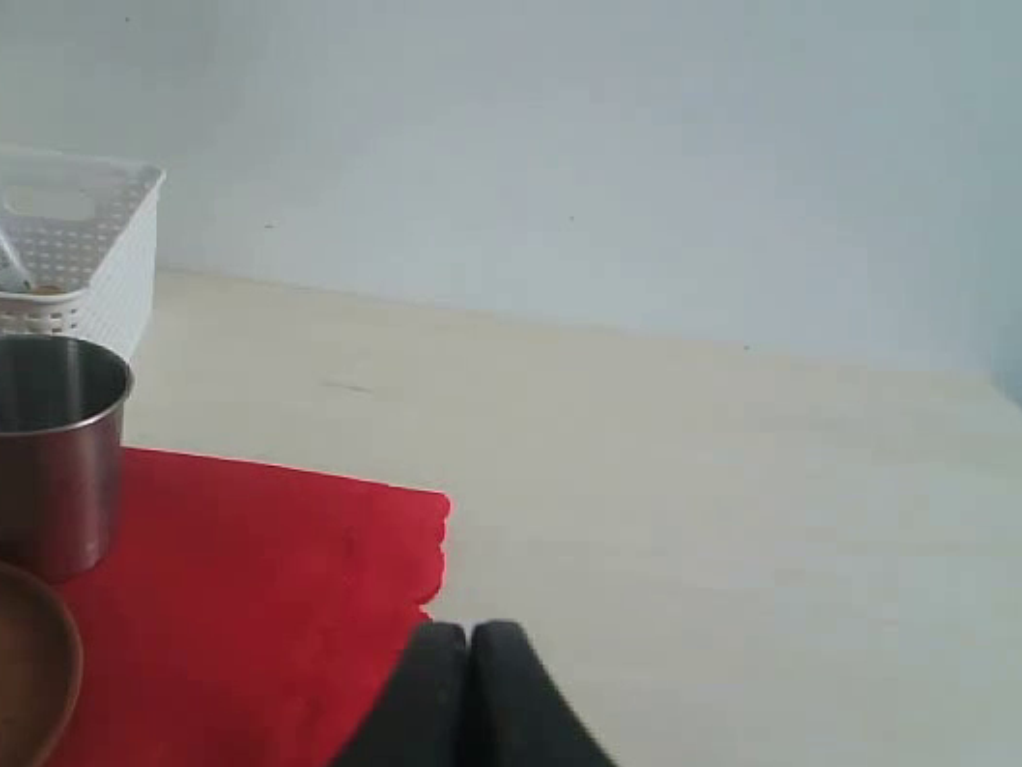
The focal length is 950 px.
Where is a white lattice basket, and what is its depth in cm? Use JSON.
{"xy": [76, 213], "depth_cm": 61.3}
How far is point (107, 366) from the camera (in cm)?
39.6
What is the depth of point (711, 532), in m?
0.50
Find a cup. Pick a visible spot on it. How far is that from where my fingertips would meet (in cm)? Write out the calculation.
Where the fingertips would meet: pixel (474, 691), depth ≈ 12.0 cm
Cup: pixel (22, 406), depth ≈ 40.8 cm
Forward = object depth - fingertip depth = 40.8 - 12.0 = 28.8 cm
Right of the fingertips ≈ -18.9 cm
Down from the fingertips ≈ -4.1 cm
Straight-line distance = √(forward² + right² + down²) = √(28.8² + (-18.9)² + (-4.1)²) = 34.7 cm
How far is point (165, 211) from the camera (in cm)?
67.4
